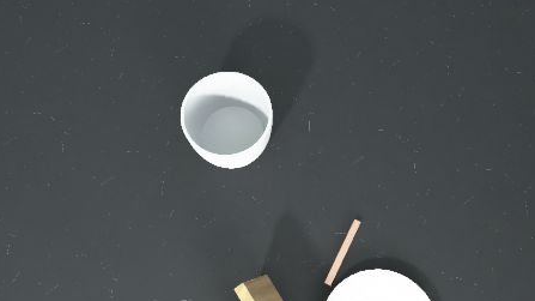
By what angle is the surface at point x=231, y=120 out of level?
roughly 0 degrees
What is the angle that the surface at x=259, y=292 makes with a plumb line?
roughly 20 degrees
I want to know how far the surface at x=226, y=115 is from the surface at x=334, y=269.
roughly 269 mm
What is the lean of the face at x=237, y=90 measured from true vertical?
roughly 6 degrees
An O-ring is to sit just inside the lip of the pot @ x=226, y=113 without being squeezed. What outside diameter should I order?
roughly 112 mm
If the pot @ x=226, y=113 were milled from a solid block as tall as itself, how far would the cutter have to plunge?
roughly 88 mm
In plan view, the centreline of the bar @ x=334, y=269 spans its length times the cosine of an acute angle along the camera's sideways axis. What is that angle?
roughly 63 degrees
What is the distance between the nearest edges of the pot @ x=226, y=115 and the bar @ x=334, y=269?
roughly 158 mm
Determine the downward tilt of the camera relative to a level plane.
roughly 73 degrees
